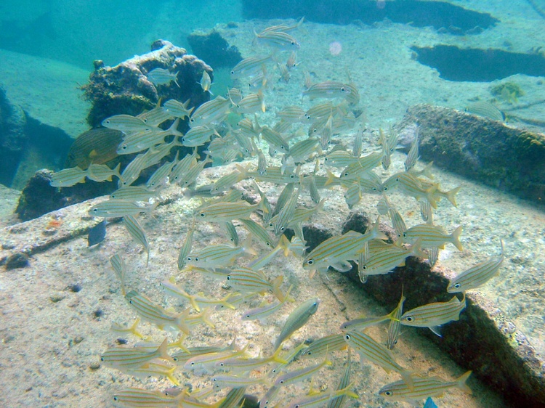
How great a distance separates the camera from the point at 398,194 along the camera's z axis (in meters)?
5.12

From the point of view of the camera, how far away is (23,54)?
22.5 metres

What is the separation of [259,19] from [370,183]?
23721mm

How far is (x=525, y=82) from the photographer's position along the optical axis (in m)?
11.6

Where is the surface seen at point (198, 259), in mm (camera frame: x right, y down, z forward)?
(-767, 578, 2664)

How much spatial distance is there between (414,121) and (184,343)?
716cm

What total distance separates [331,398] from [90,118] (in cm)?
705

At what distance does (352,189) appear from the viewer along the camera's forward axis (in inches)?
138

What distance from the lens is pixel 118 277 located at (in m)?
3.55

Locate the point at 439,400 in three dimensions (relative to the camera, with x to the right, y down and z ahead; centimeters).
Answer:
(160, 188, 245)

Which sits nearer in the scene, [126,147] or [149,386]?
[149,386]

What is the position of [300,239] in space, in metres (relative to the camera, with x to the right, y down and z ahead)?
(0.36, 0.46, 3.32)

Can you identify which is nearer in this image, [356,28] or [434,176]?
[434,176]

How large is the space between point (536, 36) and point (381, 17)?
931cm

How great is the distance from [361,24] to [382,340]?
20.8 metres

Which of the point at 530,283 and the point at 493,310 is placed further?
the point at 530,283

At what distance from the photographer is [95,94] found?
5.82 metres

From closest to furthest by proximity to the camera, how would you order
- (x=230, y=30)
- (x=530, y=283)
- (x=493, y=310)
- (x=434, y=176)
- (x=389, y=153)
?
(x=493, y=310)
(x=530, y=283)
(x=389, y=153)
(x=434, y=176)
(x=230, y=30)

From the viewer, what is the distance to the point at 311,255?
2.48 meters

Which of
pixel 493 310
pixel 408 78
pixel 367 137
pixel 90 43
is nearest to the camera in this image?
pixel 493 310

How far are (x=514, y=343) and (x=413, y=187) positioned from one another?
1880 millimetres

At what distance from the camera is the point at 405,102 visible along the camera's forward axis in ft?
32.9

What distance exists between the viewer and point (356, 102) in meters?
5.29
